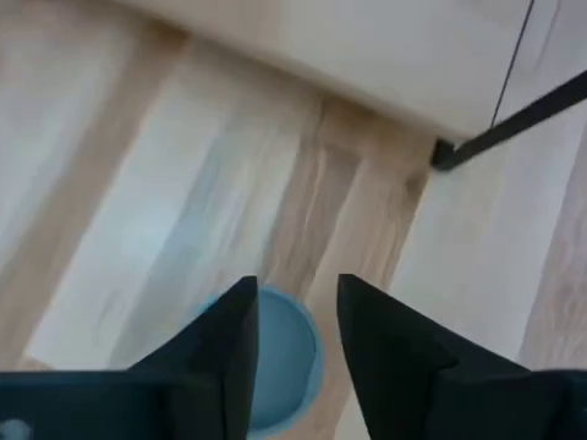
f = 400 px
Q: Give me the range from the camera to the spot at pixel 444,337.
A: It's 0.072 metres away.
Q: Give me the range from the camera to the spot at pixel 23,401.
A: It's 0.034 metres away.
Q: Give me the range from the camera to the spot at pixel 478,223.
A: It's 0.254 metres away.
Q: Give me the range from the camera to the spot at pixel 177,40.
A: It's 0.243 metres away.
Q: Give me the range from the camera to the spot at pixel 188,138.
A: It's 0.232 metres away.
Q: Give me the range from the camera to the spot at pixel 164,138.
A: It's 0.229 metres away.
